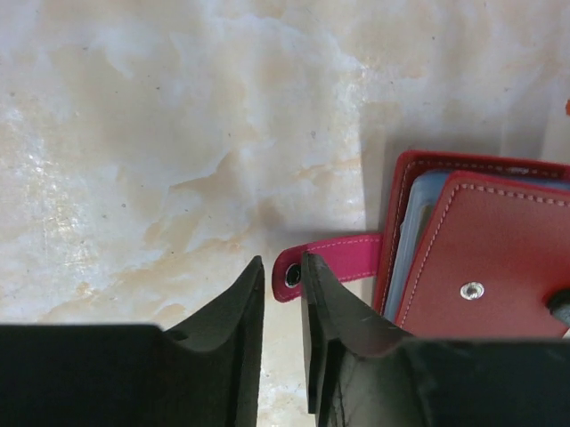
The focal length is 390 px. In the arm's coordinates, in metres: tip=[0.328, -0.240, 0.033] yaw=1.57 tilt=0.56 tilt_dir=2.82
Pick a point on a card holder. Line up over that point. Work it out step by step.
Card holder: at (563, 236)
Going straight down, the gripper lands at: (281, 248)
Error right in the picture ≈ 0.089 m
Error up in the picture ≈ 0.018 m
Picture right, in the arm's axes = (cos(yaw), sin(yaw)) = (cos(1.57), sin(1.57)) = (0.001, 1.000)
Picture up, in the arm's axes = (-sin(yaw), cos(yaw)) = (-1.000, 0.001)
Move = error right * picture right + error up * picture up = 0.089 * (0.001, 1.000) + 0.018 * (-1.000, 0.001) = (-0.018, 0.089) m
Target = tip + move = (0.328, -0.240) + (-0.018, 0.089) = (0.310, -0.151) m
Length of the move = sqrt((-0.018)^2 + 0.089^2) = 0.091 m
Lined up to begin with (within 0.02 m)? 0.091 >= 0.02, so no
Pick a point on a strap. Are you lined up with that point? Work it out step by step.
Strap: at (351, 253)
Going straight down, the gripper lands at: (281, 248)
Error right in the picture ≈ 0.031 m
Error up in the picture ≈ -0.005 m
Picture right, in the arm's axes = (cos(yaw), sin(yaw)) = (cos(1.57), sin(1.57)) = (0.001, 1.000)
Picture up, in the arm's axes = (-sin(yaw), cos(yaw)) = (-1.000, 0.001)
Move = error right * picture right + error up * picture up = 0.031 * (0.001, 1.000) + (-0.005) * (-1.000, 0.001) = (0.005, 0.031) m
Target = tip + move = (0.328, -0.240) + (0.005, 0.031) = (0.333, -0.209) m
Length of the move = sqrt(0.005^2 + 0.031^2) = 0.031 m
Lined up (within 0.02 m)? 0.031 >= 0.02, so no
